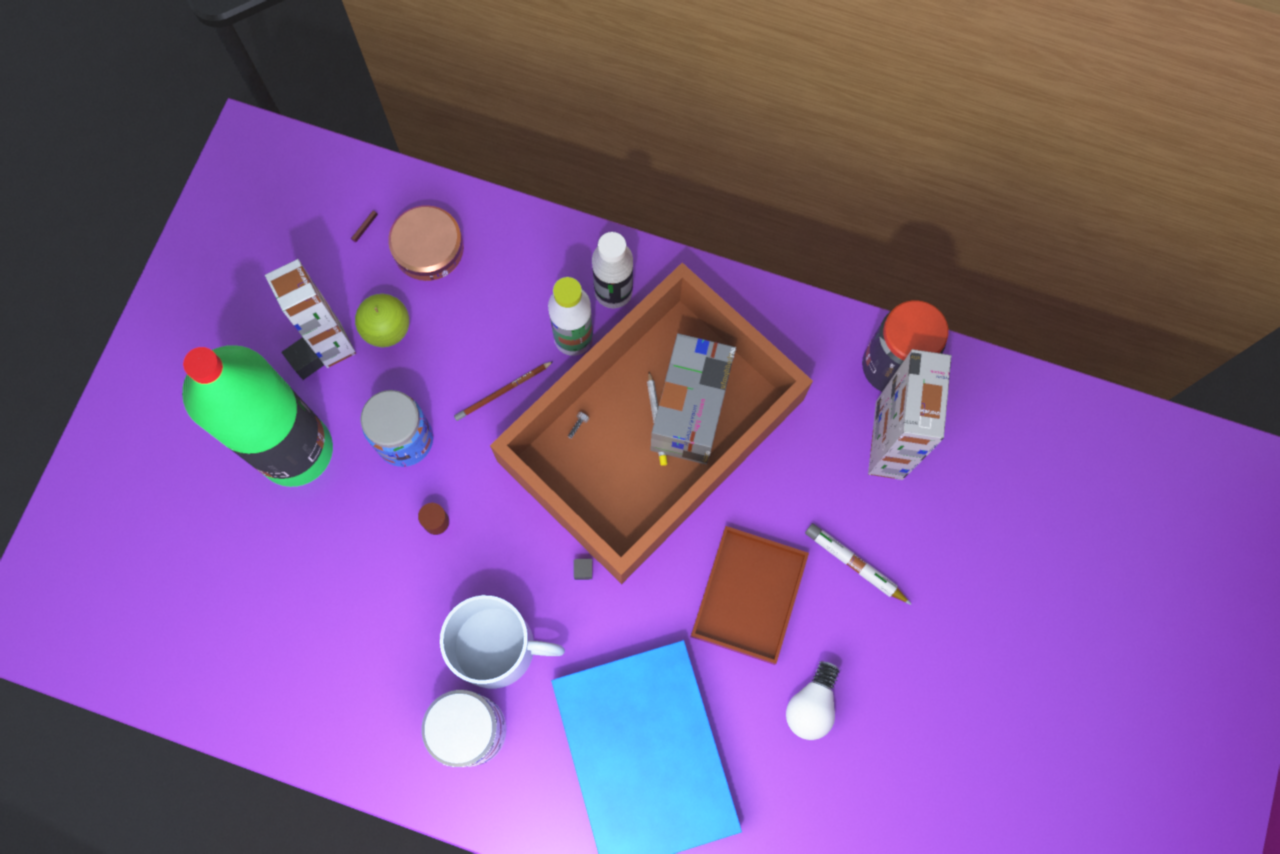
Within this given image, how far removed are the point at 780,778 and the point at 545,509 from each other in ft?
1.272

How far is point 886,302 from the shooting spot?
2.069m

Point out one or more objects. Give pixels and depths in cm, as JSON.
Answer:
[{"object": "bottle", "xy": [570, 317], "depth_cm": 128.9}]

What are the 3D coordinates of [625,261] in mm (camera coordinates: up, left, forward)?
(182, 16, 1315)

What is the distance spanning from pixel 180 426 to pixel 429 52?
0.730 metres

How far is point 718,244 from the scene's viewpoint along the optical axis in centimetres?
207.8

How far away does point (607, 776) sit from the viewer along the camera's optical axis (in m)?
1.234

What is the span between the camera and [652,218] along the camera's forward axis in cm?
207.0

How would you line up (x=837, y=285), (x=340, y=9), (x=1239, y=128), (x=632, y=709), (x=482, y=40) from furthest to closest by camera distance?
1. (x=340, y=9)
2. (x=837, y=285)
3. (x=482, y=40)
4. (x=1239, y=128)
5. (x=632, y=709)

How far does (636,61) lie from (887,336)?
0.593m

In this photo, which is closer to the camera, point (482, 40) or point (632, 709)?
point (632, 709)

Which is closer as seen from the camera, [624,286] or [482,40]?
[624,286]

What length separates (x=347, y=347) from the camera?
136.7 centimetres

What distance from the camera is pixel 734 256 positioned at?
6.898ft

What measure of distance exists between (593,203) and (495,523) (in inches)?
35.61

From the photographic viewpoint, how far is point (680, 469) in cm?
135.9

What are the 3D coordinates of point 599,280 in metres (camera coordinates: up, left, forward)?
(0.165, 0.046, 1.345)

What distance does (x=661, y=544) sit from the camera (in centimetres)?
133.9
